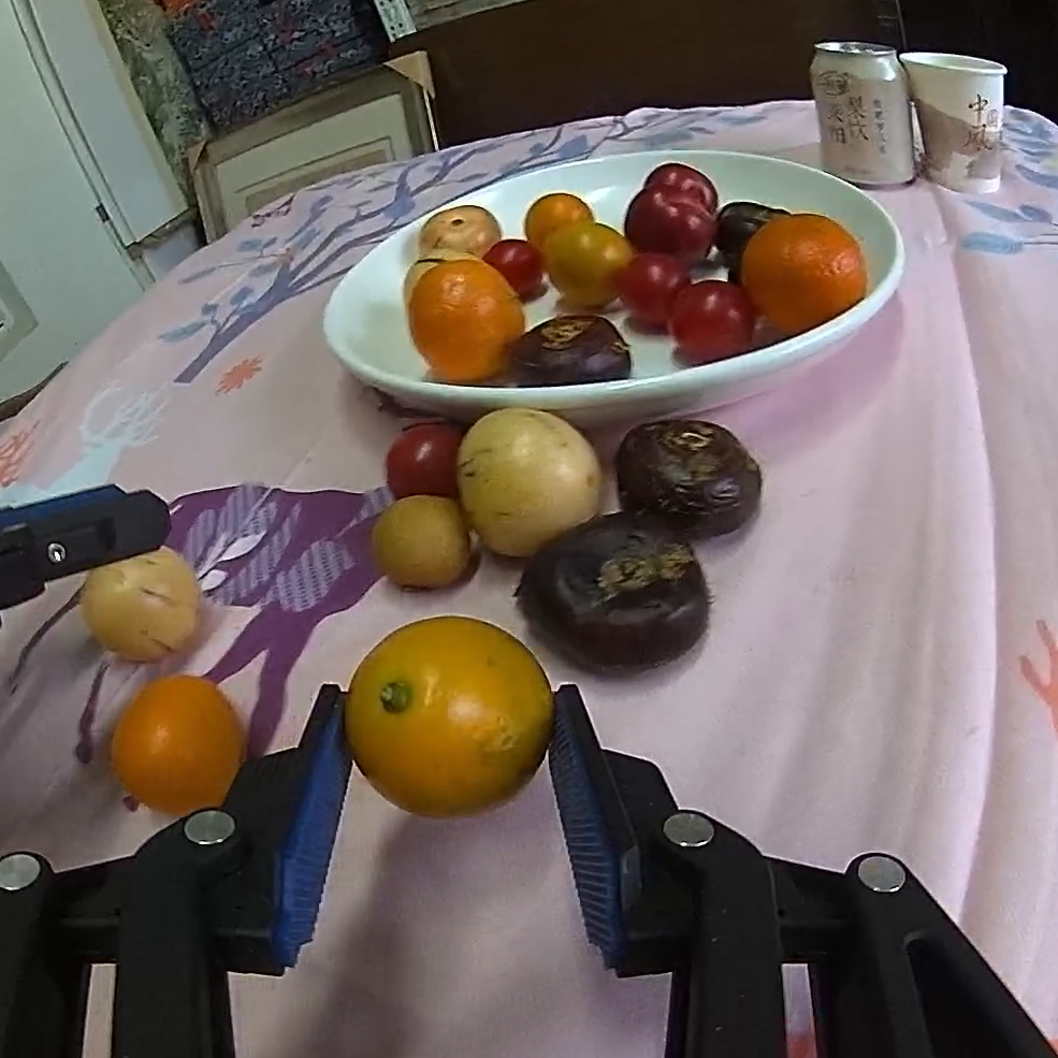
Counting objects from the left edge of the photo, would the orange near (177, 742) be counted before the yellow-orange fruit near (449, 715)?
Yes
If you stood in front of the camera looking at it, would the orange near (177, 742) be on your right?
Yes
